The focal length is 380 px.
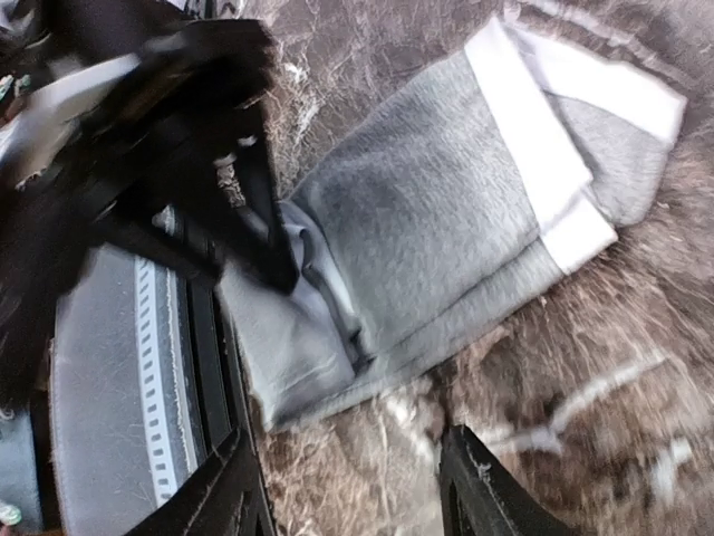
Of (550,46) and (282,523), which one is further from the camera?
(282,523)

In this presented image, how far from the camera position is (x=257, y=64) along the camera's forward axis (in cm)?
11.8

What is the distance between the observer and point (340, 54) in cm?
20.5

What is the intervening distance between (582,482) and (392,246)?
0.108m

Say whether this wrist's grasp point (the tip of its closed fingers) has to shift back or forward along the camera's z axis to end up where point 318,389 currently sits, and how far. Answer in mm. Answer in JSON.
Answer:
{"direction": "forward", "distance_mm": 41}

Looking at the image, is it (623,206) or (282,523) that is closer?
(623,206)

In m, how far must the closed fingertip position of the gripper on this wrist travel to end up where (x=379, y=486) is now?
0.053

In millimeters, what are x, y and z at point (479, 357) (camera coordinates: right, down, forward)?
(46, 31, 124)

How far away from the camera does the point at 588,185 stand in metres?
0.105

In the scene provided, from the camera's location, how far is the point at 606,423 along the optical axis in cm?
9.2

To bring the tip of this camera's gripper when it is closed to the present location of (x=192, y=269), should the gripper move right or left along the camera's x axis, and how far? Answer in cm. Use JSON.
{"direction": "left", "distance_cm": 5.9}

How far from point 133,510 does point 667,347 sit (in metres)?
0.365

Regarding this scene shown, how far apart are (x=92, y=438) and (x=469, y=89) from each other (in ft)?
1.470

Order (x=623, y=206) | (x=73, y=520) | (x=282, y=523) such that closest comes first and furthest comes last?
(x=623, y=206)
(x=282, y=523)
(x=73, y=520)

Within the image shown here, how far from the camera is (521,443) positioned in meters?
0.107

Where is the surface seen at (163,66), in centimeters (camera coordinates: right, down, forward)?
(-5.0, -5.5, 8.6)

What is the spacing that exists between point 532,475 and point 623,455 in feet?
0.100

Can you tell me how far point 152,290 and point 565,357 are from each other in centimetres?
27.8

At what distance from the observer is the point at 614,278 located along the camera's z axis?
101 millimetres

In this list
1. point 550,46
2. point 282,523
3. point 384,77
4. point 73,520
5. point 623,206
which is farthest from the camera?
point 73,520

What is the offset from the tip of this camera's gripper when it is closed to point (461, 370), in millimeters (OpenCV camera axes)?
(40, -16, 33)

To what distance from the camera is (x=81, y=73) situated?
0.071m

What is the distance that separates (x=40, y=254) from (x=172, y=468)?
0.216 metres

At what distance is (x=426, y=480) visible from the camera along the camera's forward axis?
123 millimetres

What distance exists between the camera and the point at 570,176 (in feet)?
0.346

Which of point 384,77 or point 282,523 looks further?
point 384,77

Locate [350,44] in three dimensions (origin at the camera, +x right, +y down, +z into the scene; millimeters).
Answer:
(3, -134, 203)
